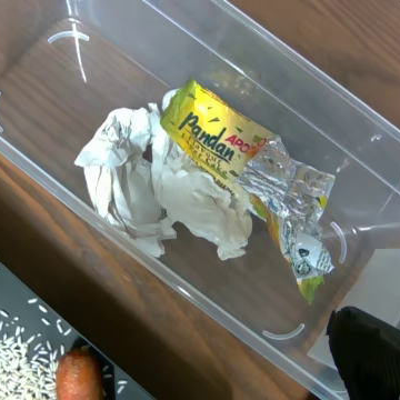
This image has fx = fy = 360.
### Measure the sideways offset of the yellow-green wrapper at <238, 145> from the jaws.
5.4cm right.

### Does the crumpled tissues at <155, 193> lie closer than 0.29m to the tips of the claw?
Yep.

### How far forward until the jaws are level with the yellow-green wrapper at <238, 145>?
16.0cm.

